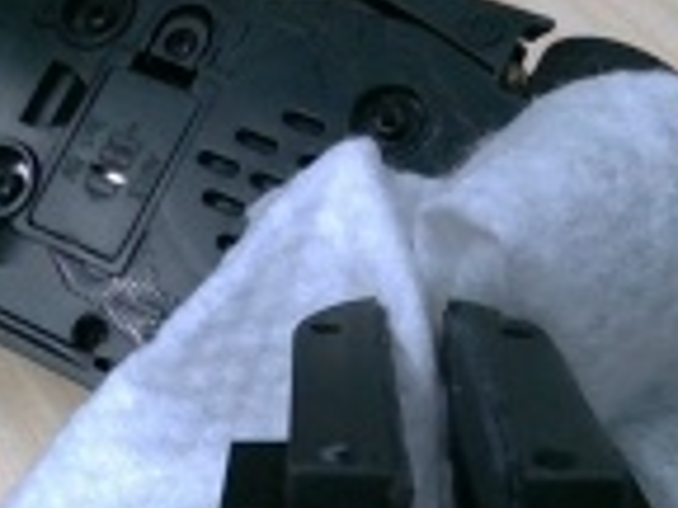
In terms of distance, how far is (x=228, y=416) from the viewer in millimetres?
96

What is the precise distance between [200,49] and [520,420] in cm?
8.8

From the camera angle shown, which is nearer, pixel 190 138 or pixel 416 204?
pixel 416 204

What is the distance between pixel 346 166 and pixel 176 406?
28 mm

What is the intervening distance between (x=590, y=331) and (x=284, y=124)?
2.08 inches

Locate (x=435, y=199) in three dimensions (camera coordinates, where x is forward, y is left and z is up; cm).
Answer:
(9.5, -0.9, 0.5)

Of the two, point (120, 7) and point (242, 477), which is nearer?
point (242, 477)

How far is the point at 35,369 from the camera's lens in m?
0.157

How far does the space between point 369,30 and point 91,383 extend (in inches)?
2.30

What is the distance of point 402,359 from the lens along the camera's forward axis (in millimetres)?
92

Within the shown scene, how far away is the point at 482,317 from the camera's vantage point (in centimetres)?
9.2

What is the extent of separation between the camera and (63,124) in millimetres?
147

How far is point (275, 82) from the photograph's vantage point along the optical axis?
141mm

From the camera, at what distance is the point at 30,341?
0.464 ft

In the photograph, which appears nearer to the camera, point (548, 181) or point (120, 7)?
point (548, 181)

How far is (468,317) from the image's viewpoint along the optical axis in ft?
0.303

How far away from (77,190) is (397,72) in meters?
0.049

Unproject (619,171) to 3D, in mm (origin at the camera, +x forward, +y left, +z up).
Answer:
(94, -25, 7)

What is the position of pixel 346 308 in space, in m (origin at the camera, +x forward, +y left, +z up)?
(0.092, -0.001, -0.005)

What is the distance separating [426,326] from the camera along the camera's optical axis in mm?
93

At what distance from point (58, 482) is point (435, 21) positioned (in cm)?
7.2
